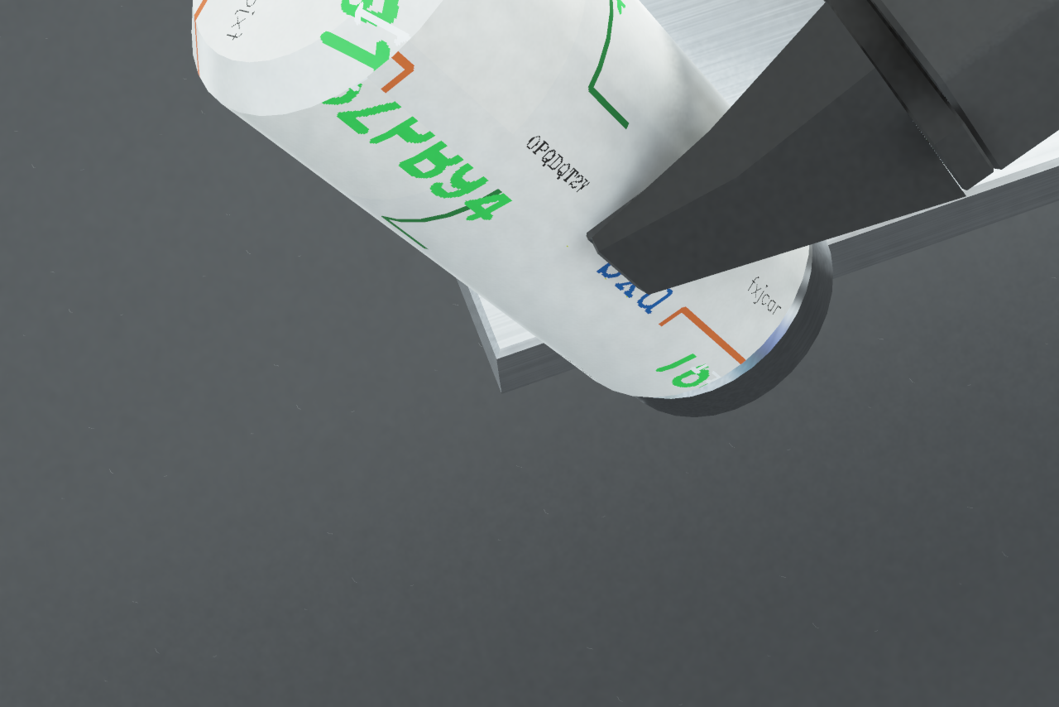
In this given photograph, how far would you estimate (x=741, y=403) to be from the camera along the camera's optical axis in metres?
0.333

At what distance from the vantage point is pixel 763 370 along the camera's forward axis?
325 mm

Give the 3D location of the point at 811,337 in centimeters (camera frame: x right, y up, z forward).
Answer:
(6.0, 0.3, 32.9)

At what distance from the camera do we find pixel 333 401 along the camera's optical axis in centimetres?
124.9

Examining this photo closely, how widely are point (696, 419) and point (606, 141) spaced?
3.207 ft

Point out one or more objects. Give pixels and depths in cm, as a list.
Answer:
- jar (521, 170): 25.5 cm

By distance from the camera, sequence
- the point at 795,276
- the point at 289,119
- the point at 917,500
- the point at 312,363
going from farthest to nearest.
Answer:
1. the point at 312,363
2. the point at 917,500
3. the point at 795,276
4. the point at 289,119

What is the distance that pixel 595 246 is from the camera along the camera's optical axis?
0.270m

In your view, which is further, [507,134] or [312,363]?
[312,363]

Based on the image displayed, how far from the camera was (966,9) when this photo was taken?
0.781 ft

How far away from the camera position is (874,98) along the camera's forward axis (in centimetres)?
24.1

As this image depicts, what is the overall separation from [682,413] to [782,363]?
0.026 m

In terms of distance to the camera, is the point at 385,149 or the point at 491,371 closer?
the point at 385,149

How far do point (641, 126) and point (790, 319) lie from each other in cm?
7.3

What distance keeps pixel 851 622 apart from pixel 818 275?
866 millimetres

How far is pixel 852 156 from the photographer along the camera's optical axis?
0.829ft

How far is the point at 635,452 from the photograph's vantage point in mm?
1217

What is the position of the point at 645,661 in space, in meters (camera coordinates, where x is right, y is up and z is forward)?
(0.086, -0.229, 1.141)
